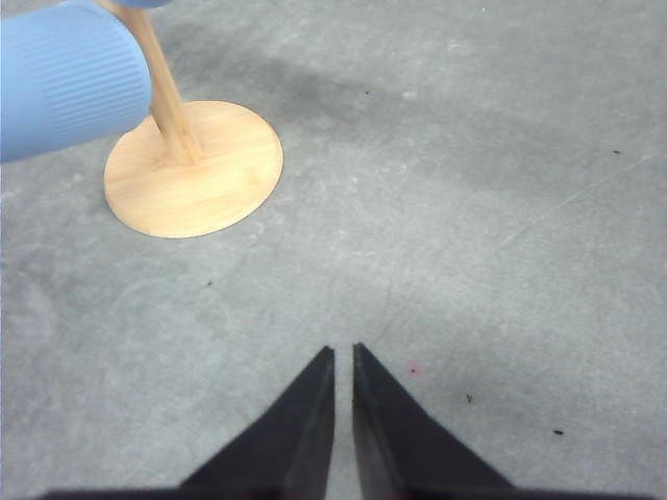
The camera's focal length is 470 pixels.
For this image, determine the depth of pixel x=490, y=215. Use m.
0.370 m
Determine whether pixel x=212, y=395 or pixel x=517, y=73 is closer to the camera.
pixel x=212, y=395
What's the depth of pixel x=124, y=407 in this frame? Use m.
0.300 m
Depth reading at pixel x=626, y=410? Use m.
0.284 m
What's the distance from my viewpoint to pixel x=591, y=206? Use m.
0.370 m
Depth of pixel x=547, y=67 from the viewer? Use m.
0.468 m
